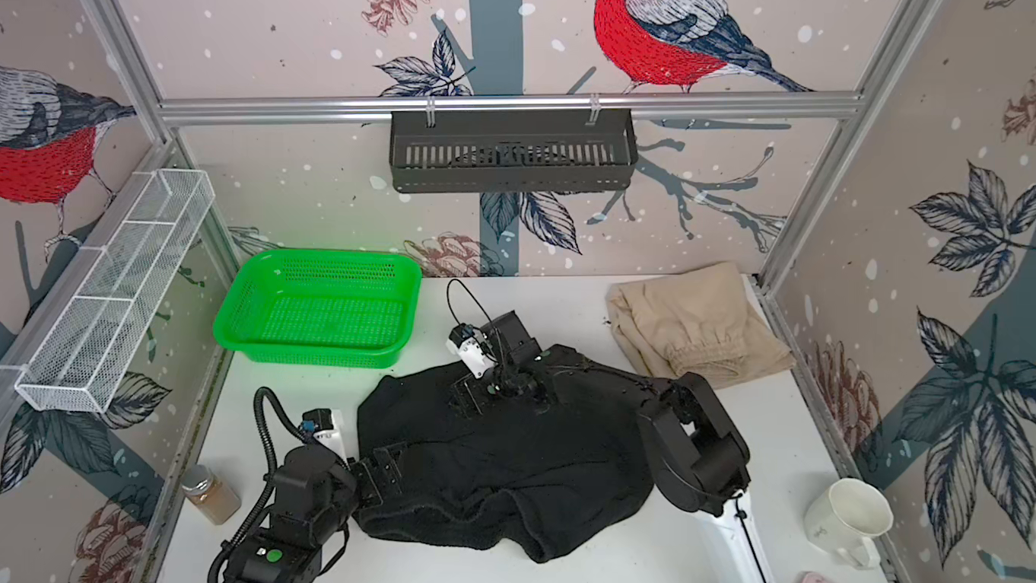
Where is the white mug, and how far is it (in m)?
(842, 520), 0.780 m
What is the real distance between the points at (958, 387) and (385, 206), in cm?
98.3
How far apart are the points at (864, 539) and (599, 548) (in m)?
0.36
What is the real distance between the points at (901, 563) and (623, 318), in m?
0.60
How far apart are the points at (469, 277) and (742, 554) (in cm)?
80.7
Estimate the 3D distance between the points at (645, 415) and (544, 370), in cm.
19.3
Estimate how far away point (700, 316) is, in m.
1.13
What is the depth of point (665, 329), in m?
1.10
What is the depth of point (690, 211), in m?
1.15
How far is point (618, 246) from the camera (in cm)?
121.3
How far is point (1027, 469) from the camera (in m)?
0.67
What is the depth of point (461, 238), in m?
1.19
